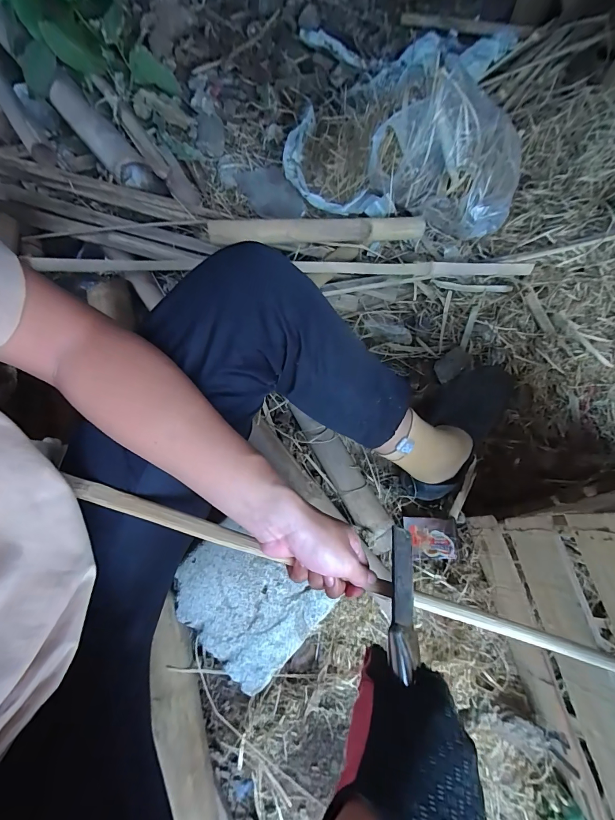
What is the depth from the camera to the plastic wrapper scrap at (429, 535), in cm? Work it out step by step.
Edges: (403, 526), (455, 526)
True span parallel to the image plane ~ 8.7 cm
Apparent span = 455 - 403 = 52 px
Focal length ~ 350 px
Depth = focal length * true span / apparent span = 350 * 8.7 / 52 = 58.6 cm
